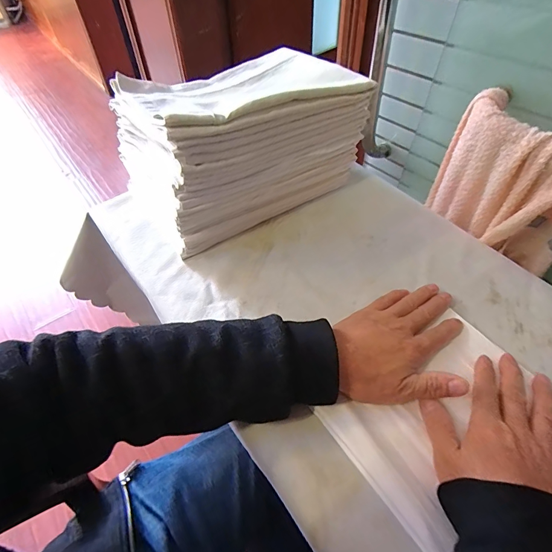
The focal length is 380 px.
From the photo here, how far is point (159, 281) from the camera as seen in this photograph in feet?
1.525

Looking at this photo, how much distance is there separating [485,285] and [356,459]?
26.6 cm

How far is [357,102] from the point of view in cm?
47.3

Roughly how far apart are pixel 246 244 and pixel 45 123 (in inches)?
89.67

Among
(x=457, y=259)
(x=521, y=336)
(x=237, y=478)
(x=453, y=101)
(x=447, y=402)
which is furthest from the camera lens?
(x=453, y=101)

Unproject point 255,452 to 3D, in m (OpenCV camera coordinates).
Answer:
(-0.019, 0.162, 0.344)

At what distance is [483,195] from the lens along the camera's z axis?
19.37 inches

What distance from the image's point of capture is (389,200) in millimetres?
543

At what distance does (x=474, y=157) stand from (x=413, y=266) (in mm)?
164

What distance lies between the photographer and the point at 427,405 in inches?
13.36

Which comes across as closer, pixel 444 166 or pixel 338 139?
pixel 338 139

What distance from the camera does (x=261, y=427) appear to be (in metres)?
0.353

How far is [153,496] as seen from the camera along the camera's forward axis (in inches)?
18.95

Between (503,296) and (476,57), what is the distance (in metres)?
0.346

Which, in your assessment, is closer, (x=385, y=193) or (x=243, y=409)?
(x=243, y=409)

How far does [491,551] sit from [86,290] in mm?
648

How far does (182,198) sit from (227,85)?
0.706 feet

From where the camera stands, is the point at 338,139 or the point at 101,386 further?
the point at 338,139

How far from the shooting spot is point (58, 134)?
2.023 m

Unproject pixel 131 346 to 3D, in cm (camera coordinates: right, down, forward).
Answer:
(-11.5, 5.7, 30.0)

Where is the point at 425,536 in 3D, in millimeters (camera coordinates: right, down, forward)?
(113, 196, 282)

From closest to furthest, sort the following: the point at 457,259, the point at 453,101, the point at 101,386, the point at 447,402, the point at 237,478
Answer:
the point at 101,386 < the point at 447,402 < the point at 457,259 < the point at 237,478 < the point at 453,101

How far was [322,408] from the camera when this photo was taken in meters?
0.341
